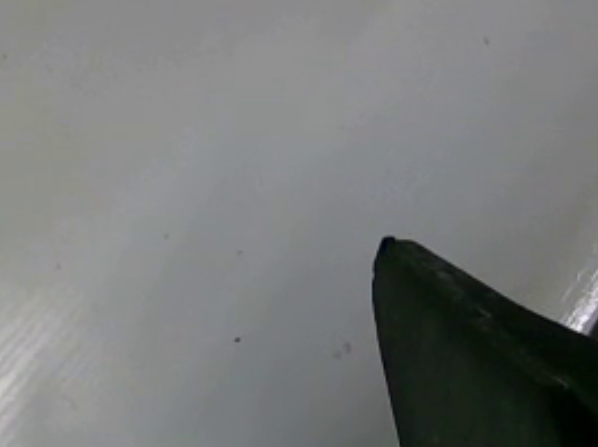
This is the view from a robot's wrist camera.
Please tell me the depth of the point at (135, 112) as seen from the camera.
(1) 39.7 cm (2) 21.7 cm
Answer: 1
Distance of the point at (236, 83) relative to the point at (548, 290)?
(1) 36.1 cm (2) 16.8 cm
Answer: 2
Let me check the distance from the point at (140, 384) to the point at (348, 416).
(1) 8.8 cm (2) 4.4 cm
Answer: 1
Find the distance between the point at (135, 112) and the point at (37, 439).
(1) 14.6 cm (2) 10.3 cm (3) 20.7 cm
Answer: 1
